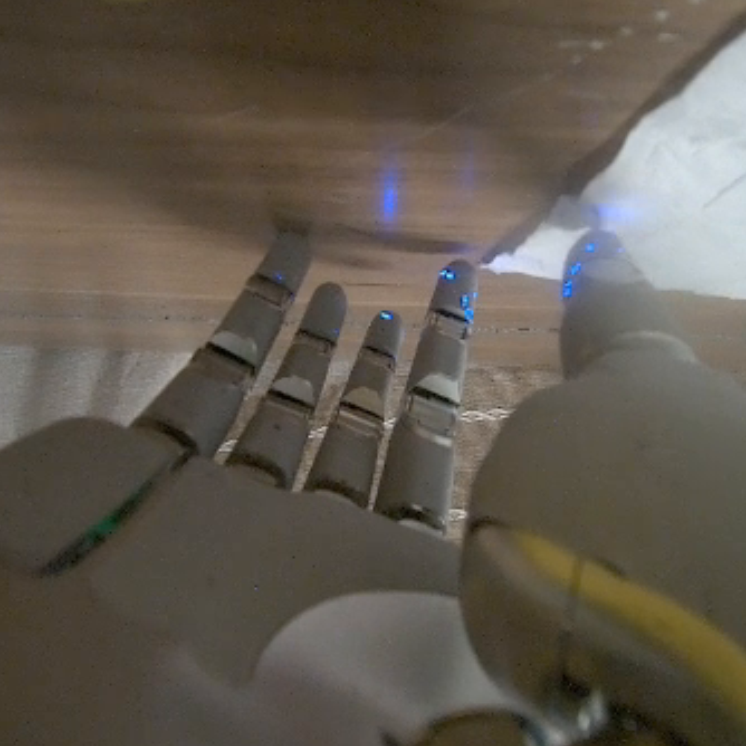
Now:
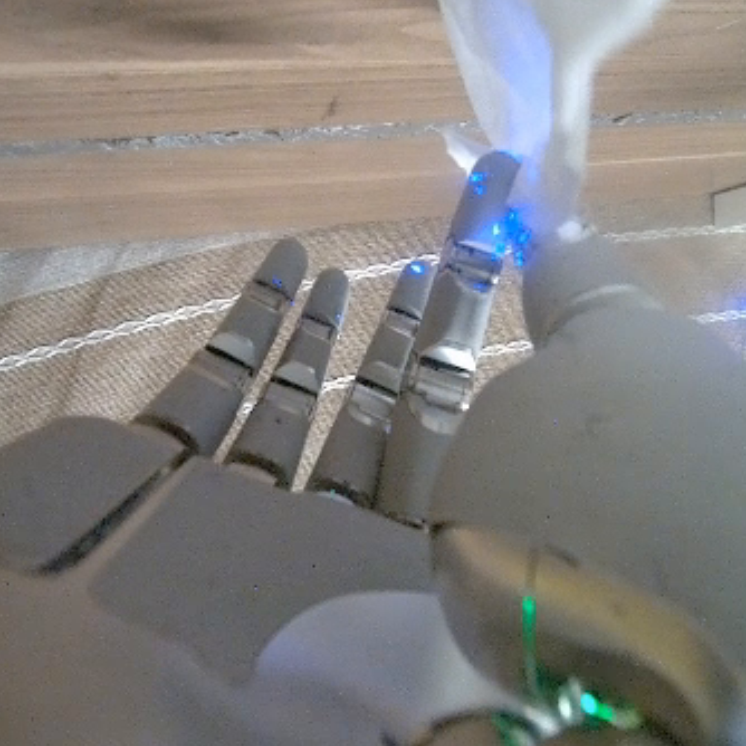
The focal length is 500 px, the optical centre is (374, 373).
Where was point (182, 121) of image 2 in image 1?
[498, 322]
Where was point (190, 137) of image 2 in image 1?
[492, 327]
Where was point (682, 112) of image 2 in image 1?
out of view
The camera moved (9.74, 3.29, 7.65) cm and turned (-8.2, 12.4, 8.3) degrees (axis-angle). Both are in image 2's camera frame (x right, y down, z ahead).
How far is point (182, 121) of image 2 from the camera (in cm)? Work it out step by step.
Same point in image 1: (498, 322)
Lens distortion: small, but non-square pixels can throw off triangulation
Depth: about 24.9 cm
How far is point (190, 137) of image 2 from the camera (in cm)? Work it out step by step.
Same point in image 1: (492, 327)
Lens distortion: small, but non-square pixels can throw off triangulation
Depth: about 27.0 cm
